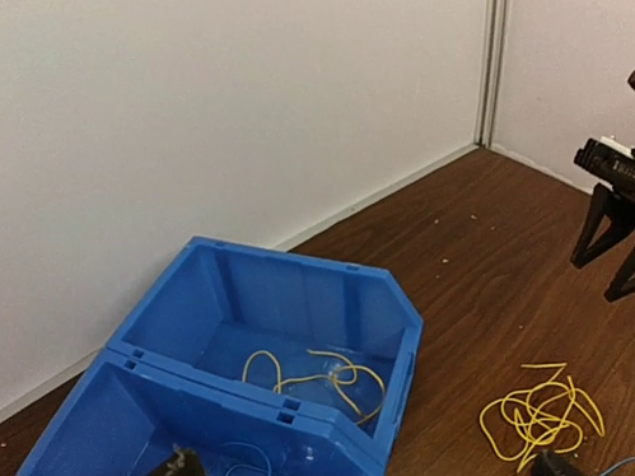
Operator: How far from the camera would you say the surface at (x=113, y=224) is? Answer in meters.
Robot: About 0.440 meters.
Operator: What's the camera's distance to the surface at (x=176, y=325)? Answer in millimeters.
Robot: About 401 millimeters.
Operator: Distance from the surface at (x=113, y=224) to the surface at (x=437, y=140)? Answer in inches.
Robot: About 22.1 inches.
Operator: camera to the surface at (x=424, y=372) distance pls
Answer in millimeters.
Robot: About 406 millimeters.
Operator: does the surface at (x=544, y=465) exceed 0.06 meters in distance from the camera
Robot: Yes.
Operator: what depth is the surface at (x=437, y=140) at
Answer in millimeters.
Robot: About 746 millimeters.
